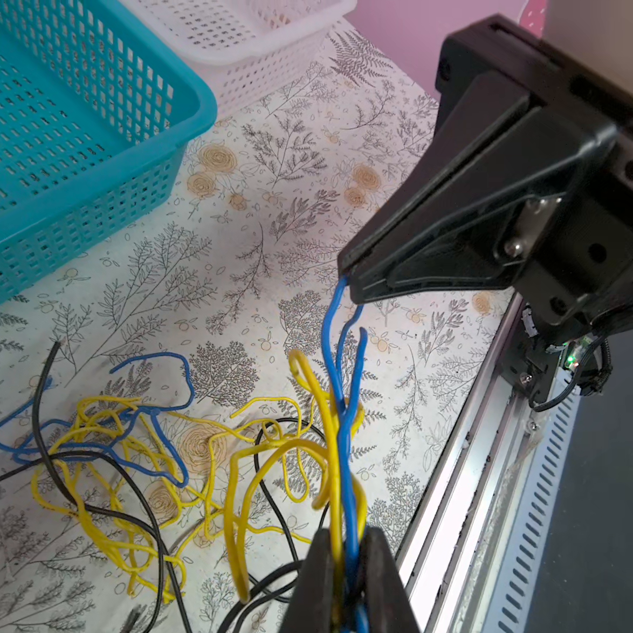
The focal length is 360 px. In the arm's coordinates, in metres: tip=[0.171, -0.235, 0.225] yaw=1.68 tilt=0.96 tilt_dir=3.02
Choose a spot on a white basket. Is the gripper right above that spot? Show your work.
White basket: at (249, 43)
Going straight down, the gripper lands at: (347, 549)
Offset right in the image ≈ -0.059 m
Offset up in the image ≈ 0.366 m
Image right, in the arm's axes = (cos(yaw), sin(yaw)) = (cos(1.68), sin(1.68)) = (-0.109, 0.994)
Image up, in the arm's axes = (-sin(yaw), cos(yaw)) = (-0.994, -0.109)
Move = offset right * image right + offset up * image up = -0.059 * (-0.109, 0.994) + 0.366 * (-0.994, -0.109) = (-0.357, -0.099) m
Target = tip + move = (0.171, -0.235) + (-0.357, -0.099) = (-0.186, -0.334) m
Length of the move = sqrt((-0.357)^2 + (-0.099)^2) = 0.370 m
Lined up (within 0.02 m)? 0.370 >= 0.02, so no
